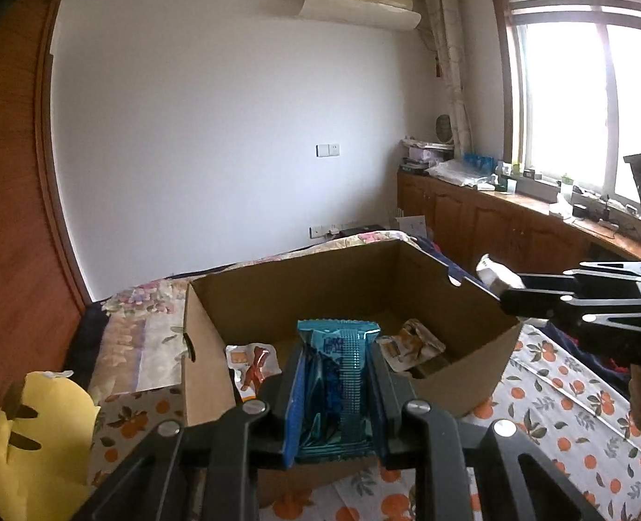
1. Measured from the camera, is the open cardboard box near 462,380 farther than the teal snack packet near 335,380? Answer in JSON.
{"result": true}
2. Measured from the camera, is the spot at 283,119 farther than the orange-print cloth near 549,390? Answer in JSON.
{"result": true}
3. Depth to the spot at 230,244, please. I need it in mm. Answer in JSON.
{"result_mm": 1968}
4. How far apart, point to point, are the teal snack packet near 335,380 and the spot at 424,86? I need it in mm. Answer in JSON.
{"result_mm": 2540}
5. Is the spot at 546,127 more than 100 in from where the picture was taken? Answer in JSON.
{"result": false}
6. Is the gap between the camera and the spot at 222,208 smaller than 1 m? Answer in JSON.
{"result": false}
